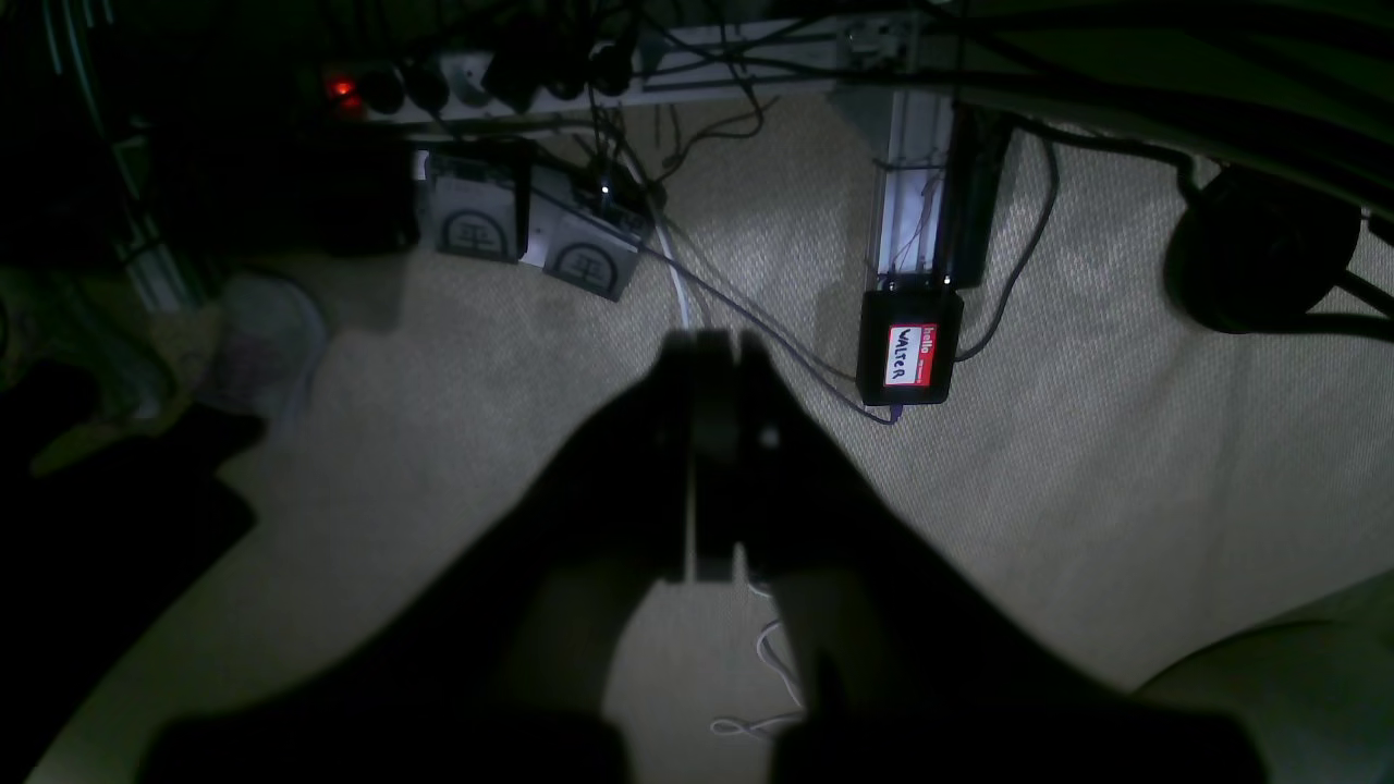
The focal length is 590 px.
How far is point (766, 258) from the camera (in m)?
0.690
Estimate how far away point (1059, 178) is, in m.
0.647
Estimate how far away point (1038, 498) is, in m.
0.861
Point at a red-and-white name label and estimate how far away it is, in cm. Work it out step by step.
Location: (908, 351)
Endpoints: (908, 385), (914, 325)
Apparent span = sqrt((914 - 908)^2 + (385 - 325)^2) = 60 px
Actual span: about 7.4 cm
Distance from the camera = focal length * actual span / apparent span = 590 * 7.4 / 60 = 72.8 cm
